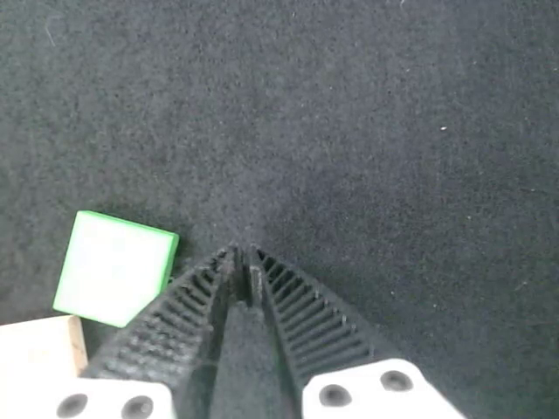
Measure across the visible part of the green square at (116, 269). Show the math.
Real size ≈ 3.6 cm
Edges: (102, 322), (129, 221)
Apparent size = √((129 − 102)² + (322 − 221)²) = 105 px
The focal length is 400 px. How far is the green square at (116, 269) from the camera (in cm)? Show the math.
Distance from the camera = focal length × real size ÷ apparent size = 400 × 3.6 ÷ 105 = 13.7 cm
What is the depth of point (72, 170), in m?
0.147
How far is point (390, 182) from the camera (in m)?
0.139
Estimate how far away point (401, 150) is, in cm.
13.9
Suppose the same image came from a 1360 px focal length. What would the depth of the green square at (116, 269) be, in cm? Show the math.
Distance from the camera = focal length × real size ÷ apparent size = 1360 × 3.6 ÷ 105 = 46.6 cm
